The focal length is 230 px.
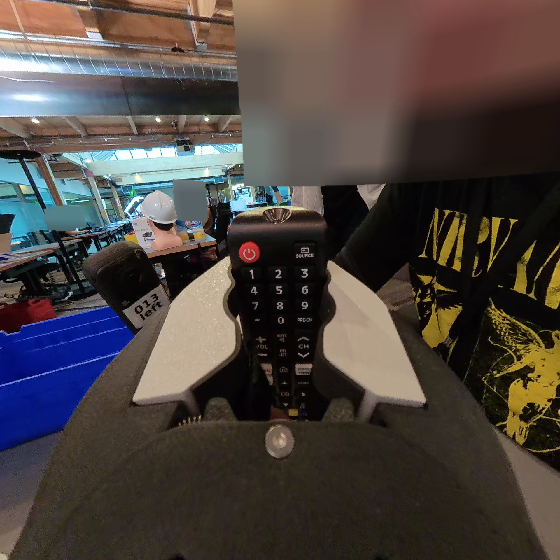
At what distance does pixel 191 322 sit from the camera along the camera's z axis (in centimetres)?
8.4

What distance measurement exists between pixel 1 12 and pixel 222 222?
3.36 meters

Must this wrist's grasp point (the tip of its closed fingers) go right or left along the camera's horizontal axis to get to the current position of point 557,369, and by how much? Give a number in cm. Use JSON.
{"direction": "right", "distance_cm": 24.6}

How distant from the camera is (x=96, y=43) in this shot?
2.81m

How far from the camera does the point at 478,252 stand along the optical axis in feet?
0.88

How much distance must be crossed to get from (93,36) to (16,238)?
4373 mm

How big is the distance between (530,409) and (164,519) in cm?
33.6

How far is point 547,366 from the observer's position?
21.5 centimetres

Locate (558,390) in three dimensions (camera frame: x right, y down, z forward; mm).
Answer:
(248, 99, 209)

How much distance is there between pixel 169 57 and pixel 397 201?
12.873 feet

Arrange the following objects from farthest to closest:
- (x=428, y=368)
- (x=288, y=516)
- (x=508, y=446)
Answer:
(x=508, y=446), (x=428, y=368), (x=288, y=516)

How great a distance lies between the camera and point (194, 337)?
0.255 feet

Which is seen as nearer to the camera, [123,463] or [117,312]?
[123,463]

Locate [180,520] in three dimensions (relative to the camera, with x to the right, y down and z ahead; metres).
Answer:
(-0.017, 0.040, 0.039)

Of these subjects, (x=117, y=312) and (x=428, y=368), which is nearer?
(x=428, y=368)

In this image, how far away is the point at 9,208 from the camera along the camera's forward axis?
494.0cm

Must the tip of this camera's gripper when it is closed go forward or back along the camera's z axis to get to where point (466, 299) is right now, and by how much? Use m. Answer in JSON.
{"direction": "forward", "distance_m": 0.143}

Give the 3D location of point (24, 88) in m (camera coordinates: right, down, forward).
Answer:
(-3.142, -2.354, 2.884)

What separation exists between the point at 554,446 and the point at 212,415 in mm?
334

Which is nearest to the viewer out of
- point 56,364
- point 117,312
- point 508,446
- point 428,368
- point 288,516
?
point 288,516

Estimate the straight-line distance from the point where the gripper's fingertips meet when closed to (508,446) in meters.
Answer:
0.31

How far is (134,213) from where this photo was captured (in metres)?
3.10

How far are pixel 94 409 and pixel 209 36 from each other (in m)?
4.76

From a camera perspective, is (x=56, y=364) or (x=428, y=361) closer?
(x=428, y=361)

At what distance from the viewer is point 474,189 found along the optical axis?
26.4cm

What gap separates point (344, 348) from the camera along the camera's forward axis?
2.91 inches

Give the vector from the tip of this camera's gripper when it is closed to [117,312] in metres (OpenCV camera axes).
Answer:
(-0.142, 0.039, 0.061)
